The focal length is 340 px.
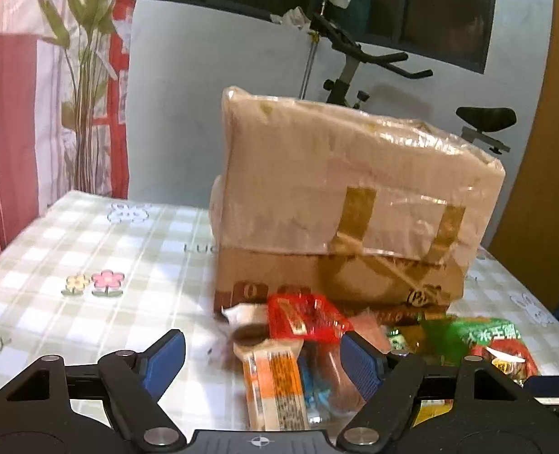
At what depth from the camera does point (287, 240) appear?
1.018 ft

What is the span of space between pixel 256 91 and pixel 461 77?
949 mm

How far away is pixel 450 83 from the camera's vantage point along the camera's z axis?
1290mm

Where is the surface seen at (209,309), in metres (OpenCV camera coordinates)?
(-0.077, 0.090, 0.358)

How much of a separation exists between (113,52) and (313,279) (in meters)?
0.703

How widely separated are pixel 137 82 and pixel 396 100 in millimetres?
1139

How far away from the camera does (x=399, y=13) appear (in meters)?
1.439

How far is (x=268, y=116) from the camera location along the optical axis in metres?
0.260

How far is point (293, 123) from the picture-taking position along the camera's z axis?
26.3 cm

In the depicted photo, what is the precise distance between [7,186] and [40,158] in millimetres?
102

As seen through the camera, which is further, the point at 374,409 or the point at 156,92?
the point at 156,92

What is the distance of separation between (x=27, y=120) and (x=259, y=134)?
1.416ft

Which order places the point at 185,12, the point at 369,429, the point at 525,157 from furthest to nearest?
the point at 185,12
the point at 525,157
the point at 369,429

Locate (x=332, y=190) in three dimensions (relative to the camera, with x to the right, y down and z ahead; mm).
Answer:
(46, -31, 292)

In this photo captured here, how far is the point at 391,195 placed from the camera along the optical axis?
0.300m

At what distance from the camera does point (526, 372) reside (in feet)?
0.835

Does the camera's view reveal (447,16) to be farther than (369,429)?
Yes

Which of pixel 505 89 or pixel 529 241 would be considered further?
pixel 505 89

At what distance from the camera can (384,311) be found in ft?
1.210

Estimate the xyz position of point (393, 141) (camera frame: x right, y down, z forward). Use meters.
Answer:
(0.097, -0.073, 0.271)

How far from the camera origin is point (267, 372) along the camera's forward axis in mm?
232

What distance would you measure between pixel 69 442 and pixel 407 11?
1937 mm

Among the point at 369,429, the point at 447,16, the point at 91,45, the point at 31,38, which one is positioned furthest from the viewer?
the point at 447,16
